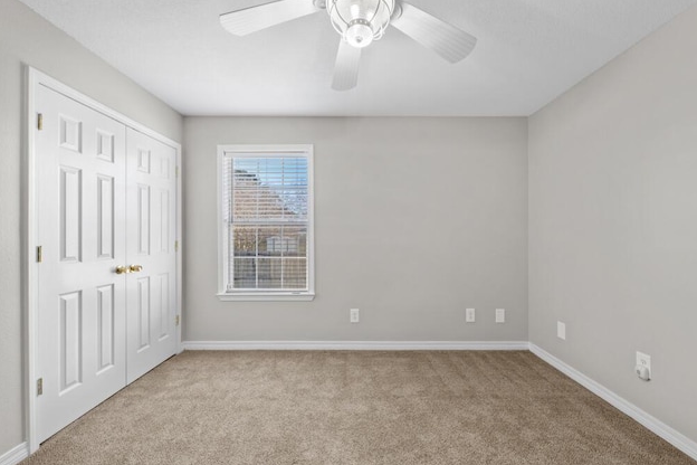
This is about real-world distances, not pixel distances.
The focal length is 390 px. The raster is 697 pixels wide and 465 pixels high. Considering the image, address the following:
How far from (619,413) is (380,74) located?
2.79 metres

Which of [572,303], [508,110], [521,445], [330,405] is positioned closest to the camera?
[521,445]

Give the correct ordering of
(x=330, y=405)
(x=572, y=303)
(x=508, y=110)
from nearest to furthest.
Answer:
(x=330, y=405), (x=572, y=303), (x=508, y=110)

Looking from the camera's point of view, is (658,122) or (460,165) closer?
(658,122)

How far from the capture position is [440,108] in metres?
3.66

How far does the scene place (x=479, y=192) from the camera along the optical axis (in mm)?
3885

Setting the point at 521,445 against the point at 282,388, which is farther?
the point at 282,388

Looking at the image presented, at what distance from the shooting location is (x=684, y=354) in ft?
6.79

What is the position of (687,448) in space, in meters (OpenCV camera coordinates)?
(1.78, 1.13, 2.04)

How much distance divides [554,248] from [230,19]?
10.0 ft

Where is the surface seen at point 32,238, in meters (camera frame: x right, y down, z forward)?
(-1.67, 0.03, 2.08)

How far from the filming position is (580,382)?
297 cm

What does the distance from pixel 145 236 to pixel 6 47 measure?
5.19 feet

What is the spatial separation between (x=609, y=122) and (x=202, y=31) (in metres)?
2.68

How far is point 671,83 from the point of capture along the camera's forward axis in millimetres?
2165

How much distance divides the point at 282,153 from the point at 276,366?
2.02 metres

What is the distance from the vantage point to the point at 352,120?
12.8 feet

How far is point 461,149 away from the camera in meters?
3.89

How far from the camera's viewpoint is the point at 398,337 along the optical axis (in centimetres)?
389

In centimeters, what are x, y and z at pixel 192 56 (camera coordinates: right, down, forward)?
(-103, -116, 260)

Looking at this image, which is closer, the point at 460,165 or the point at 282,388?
the point at 282,388

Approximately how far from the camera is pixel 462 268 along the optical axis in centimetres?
388

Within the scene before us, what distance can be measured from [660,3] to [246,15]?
2.06 m
